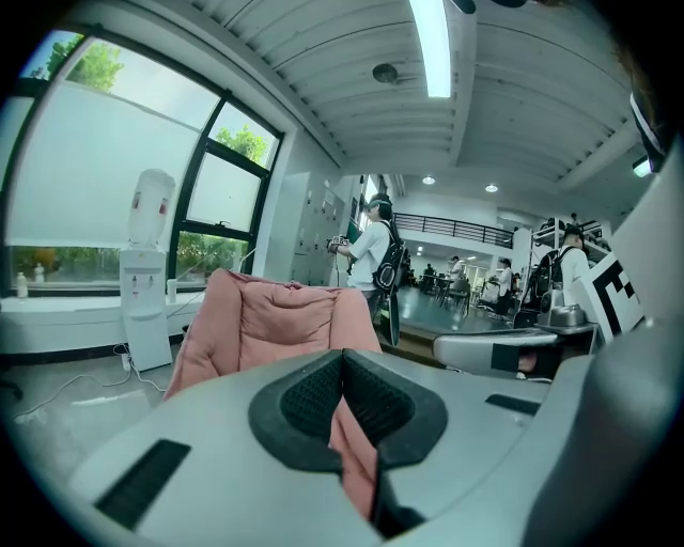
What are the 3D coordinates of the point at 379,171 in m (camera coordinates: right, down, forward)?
(0.670, -1.725, 2.522)

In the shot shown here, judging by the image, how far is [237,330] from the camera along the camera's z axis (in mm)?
496

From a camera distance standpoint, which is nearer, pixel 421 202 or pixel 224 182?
pixel 224 182

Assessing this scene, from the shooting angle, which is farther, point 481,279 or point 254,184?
point 481,279

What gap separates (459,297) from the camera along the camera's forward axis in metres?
3.33

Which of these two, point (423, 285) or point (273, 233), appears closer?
point (273, 233)

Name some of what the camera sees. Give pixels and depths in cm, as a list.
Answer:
- chair (280,322): 56.4 cm

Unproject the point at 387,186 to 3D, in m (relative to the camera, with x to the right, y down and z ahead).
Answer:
(1.458, -2.673, 4.699)

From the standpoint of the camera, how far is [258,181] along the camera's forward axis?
181.6 cm

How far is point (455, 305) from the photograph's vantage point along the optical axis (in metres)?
3.49

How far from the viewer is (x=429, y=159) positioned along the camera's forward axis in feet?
6.78

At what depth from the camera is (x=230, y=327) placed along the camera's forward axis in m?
0.47

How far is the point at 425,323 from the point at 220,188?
3.36 m

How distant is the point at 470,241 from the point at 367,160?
355.2cm

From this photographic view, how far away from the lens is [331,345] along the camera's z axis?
0.61m

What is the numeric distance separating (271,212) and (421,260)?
13.893 ft

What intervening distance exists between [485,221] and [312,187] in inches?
185.17

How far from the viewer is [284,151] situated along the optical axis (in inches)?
72.50
